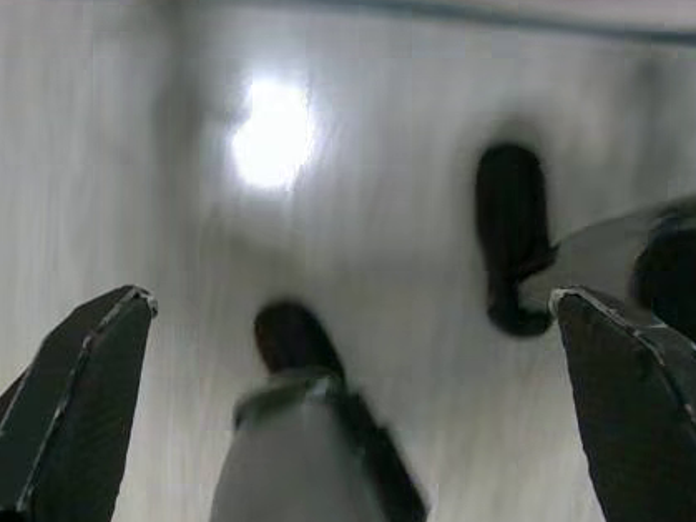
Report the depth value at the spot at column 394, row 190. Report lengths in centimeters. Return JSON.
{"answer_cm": 67}
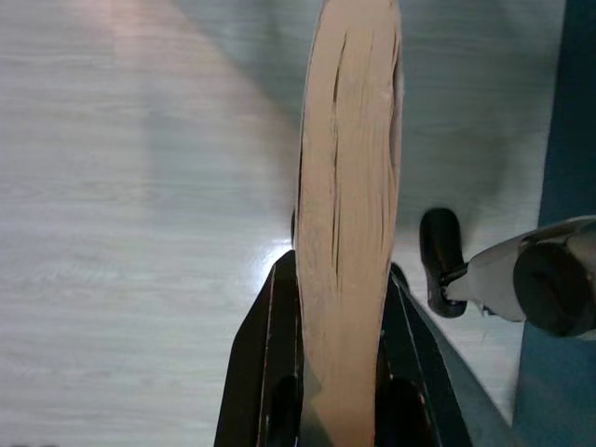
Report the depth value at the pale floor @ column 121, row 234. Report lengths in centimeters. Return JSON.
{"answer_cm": 61}
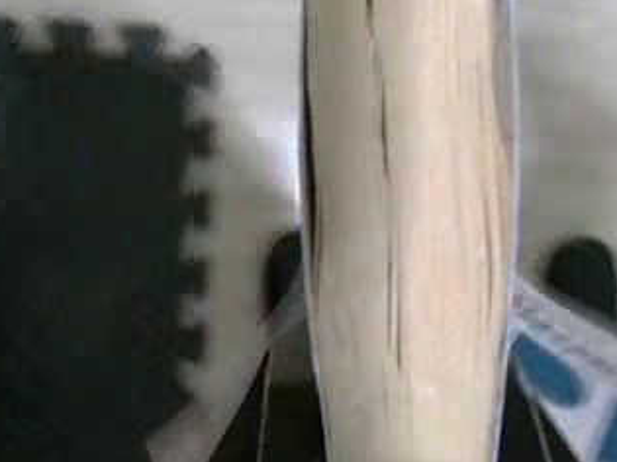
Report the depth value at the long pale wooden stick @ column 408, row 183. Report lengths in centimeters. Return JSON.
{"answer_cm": 6}
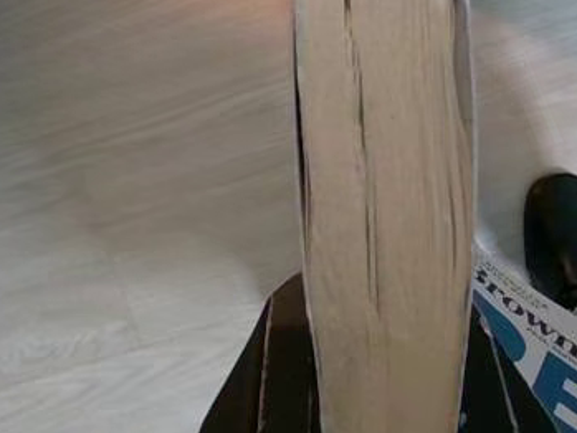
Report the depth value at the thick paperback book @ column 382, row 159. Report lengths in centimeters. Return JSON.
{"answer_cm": 7}
